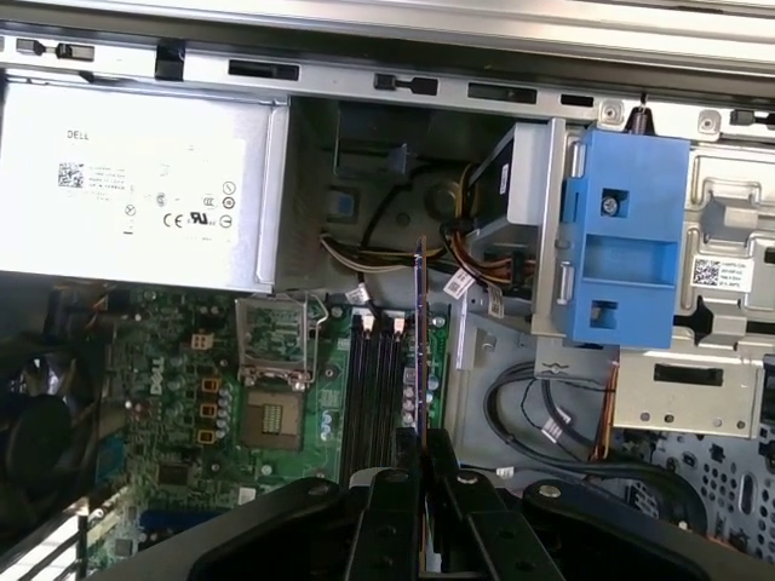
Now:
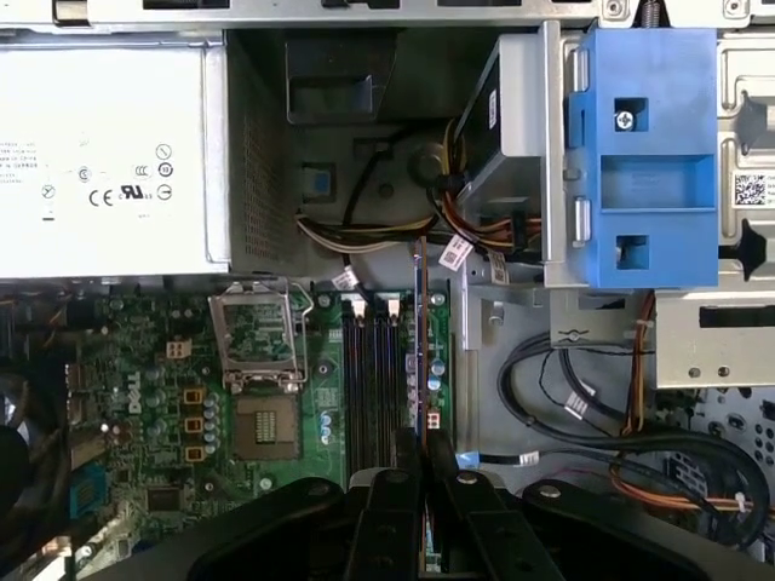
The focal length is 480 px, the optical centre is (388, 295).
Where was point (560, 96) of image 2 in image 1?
[560, 178]
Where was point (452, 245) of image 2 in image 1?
[456, 276]
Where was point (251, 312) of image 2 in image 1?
[270, 315]
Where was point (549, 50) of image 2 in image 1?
[554, 142]
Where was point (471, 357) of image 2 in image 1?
[463, 376]
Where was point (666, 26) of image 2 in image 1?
[651, 133]
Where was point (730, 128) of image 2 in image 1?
[696, 220]
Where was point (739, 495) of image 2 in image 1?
[682, 523]
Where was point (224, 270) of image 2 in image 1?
[268, 291]
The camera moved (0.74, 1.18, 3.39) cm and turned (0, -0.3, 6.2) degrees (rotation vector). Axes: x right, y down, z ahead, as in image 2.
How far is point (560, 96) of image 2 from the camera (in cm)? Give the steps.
In image 1: (560, 178)
Lens distortion: small
Without the rotation = (560, 178) rotated by (0, 0.3, -6.2) degrees = (549, 160)
Parallax in y = 160 − 96 = 64 px
Pixels from centre = 160 − 295 = -135 px
Depth = (focal length × move down − pixels from centre × move ahead) ÷ parallax = (480 × 1.18 − (-135) × 3.39) ÷ 64 = (566.4 − (-457.65)) ÷ 64 = 1024.05 ÷ 64 = 16.0 cm
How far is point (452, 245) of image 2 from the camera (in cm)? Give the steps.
In image 1: (456, 276)
Lens distortion: small
Without the rotation = (456, 276) rotated by (0, 0.3, -6.2) degrees = (456, 269)
Parallax in y = 269 − 245 = 24 px
Pixels from centre = 269 − 295 = -26 px
Depth = (focal length × move down − pixels from centre × move ahead) ÷ parallax = (480 × 1.18 − (-26) × 3.39) ÷ 24 = (566.4 − (-88.14)) ÷ 24 = 654.54 ÷ 24 = 27.3 cm
